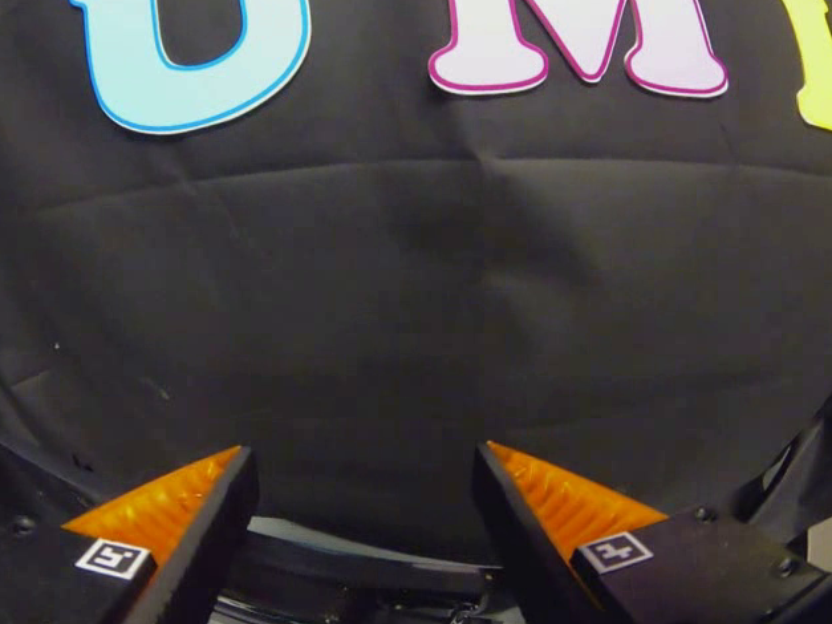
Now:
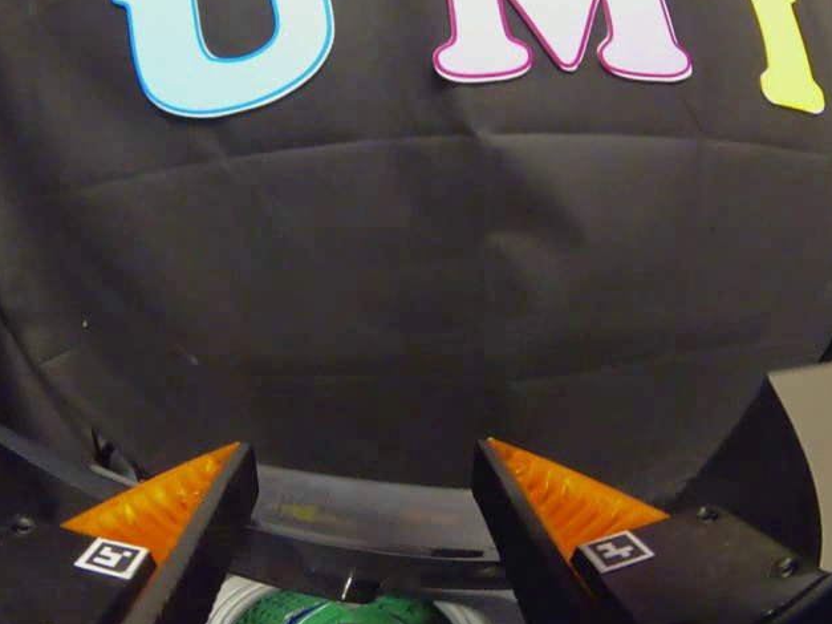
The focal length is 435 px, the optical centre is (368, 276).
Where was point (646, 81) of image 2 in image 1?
[678, 97]
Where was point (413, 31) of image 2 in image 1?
[405, 33]
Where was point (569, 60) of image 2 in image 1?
[592, 70]
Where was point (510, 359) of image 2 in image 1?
[507, 404]
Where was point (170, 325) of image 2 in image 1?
[140, 358]
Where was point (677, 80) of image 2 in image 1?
[712, 96]
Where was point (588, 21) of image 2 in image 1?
[614, 24]
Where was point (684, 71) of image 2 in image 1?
[719, 85]
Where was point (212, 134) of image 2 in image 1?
[173, 154]
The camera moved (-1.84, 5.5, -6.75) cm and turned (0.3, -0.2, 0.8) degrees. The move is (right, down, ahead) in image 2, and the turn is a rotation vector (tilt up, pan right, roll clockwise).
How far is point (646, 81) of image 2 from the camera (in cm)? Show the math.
Match in image 1: (678, 97)
Lens distortion: too large to triangulate
Estimated depth ≈ 40.3 cm
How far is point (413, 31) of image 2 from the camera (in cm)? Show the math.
Match in image 1: (405, 33)
Lens distortion: too large to triangulate
Estimated depth ≈ 42.0 cm
